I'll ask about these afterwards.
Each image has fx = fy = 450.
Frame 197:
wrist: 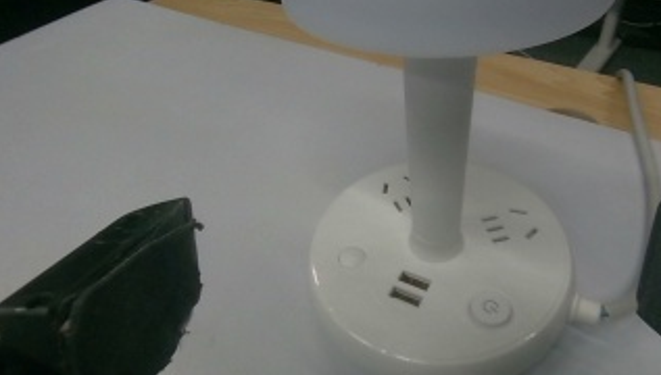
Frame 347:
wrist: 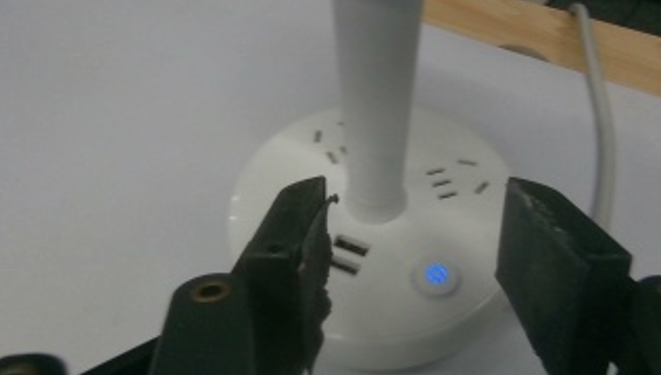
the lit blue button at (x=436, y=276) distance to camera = 15.4 centimetres.
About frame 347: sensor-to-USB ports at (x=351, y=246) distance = 16.5 centimetres.
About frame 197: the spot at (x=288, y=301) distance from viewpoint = 22.6 centimetres.
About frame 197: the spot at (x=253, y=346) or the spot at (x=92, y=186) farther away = The spot at (x=92, y=186).
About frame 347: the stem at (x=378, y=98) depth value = 12.7 centimetres.
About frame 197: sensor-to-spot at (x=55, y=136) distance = 36.7 centimetres.
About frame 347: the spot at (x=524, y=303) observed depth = 8.8 centimetres.
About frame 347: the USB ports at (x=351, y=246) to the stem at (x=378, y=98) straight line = 6.0 centimetres.
